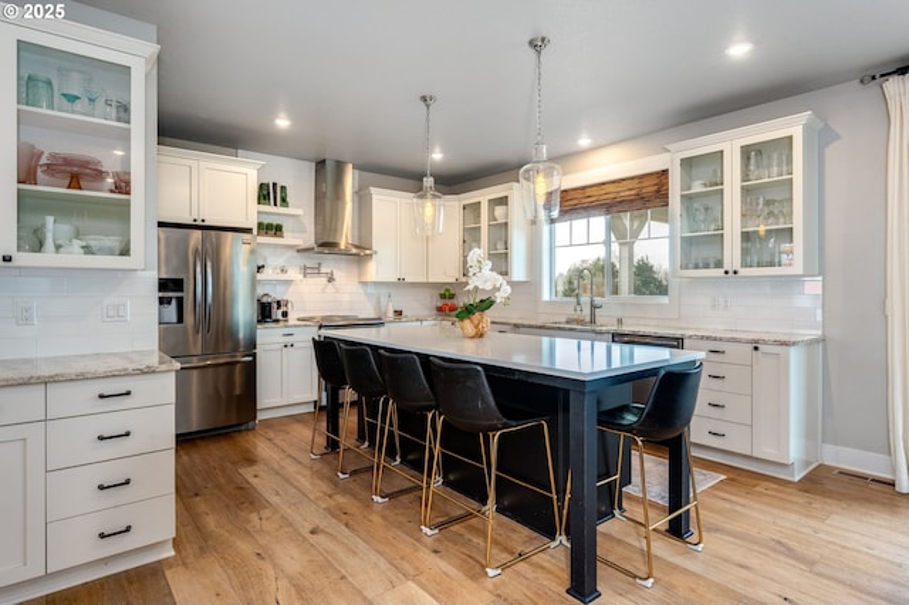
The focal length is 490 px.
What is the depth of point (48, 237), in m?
2.33
